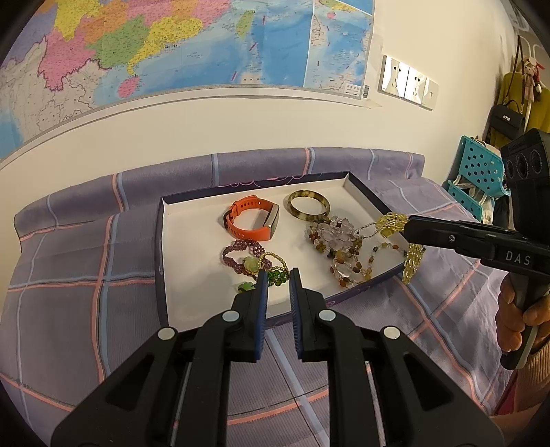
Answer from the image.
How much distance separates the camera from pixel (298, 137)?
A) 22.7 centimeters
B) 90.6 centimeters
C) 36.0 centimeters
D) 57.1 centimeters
C) 36.0 centimeters
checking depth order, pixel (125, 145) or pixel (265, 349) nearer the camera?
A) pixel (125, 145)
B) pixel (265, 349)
B) pixel (265, 349)
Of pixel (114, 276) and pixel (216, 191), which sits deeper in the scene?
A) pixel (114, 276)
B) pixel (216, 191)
B) pixel (216, 191)
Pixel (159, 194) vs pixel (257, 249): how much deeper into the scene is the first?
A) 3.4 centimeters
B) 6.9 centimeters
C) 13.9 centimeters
B) 6.9 centimeters
